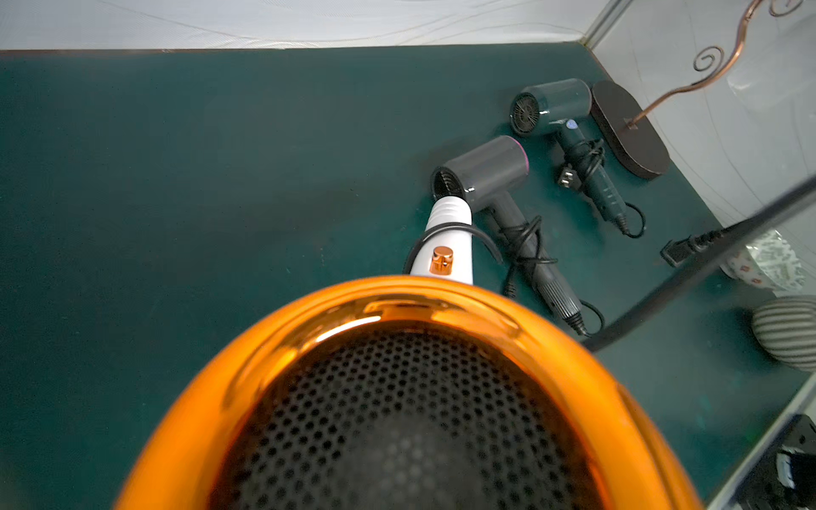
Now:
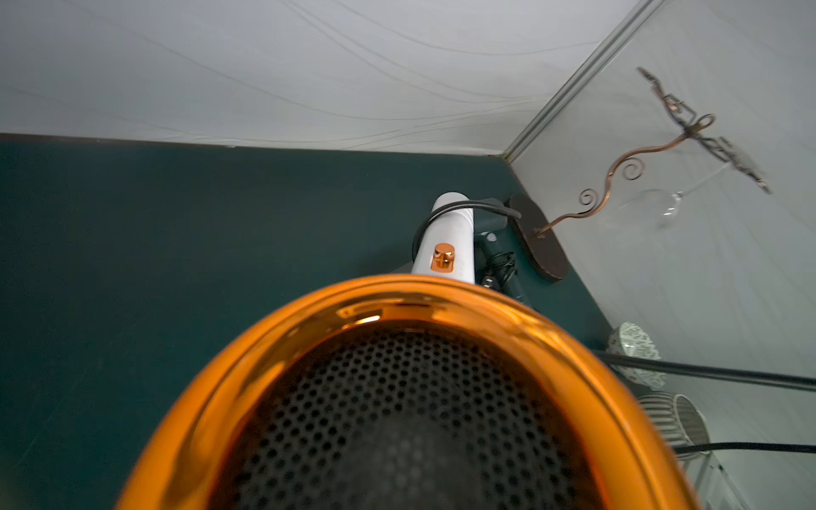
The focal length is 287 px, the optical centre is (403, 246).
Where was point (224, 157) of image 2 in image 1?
[277, 62]
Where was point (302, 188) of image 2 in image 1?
[356, 88]
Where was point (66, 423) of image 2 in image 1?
[183, 290]
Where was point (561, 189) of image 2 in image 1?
[661, 69]
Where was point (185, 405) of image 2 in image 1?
on the gripper
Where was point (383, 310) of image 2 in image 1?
moved
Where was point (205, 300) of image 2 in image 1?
[279, 195]
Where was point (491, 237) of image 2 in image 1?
[571, 124]
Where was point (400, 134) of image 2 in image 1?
[457, 19]
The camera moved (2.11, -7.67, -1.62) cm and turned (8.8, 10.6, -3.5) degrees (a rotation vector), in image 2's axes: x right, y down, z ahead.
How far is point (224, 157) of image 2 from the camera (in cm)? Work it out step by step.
Same point in image 1: (277, 62)
Lens distortion: small, but non-square pixels can throw off triangulation
Estimated depth ≈ 43.0 cm
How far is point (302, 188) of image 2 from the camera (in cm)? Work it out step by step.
Same point in image 1: (356, 88)
Lens distortion: small, but non-square pixels can throw off triangulation
Estimated depth ≈ 46.4 cm
